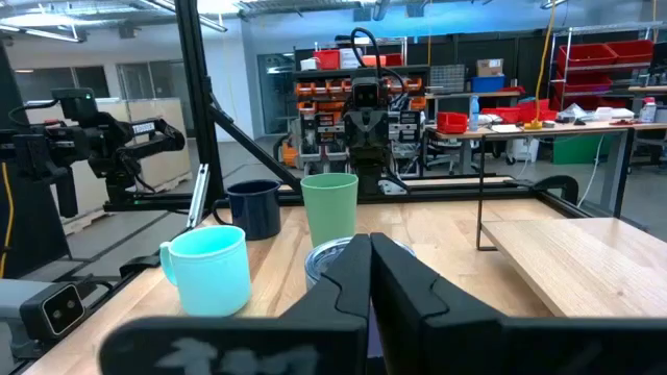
Question: 5 inches of clearance, enough for the black mug located at (257,209)? True or false?
Answer: true

Question: camera to the black mug located at (257,209) distance pls
Report lengths in inches. Number only.
Answer: 23.0

